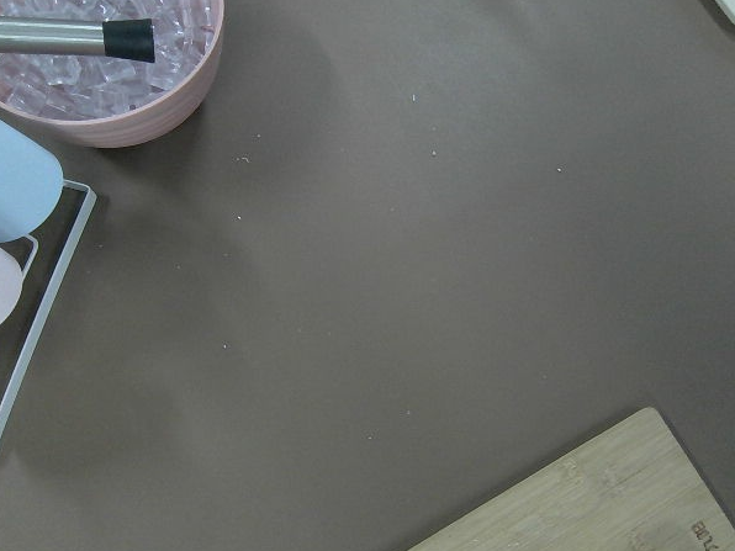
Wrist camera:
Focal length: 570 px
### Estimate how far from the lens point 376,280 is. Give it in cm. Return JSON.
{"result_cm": 47.6}

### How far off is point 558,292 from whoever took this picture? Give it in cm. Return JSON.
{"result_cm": 48.4}

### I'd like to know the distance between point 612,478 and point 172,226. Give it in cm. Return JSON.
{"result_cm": 39.8}

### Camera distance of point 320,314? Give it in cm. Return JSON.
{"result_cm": 46.4}

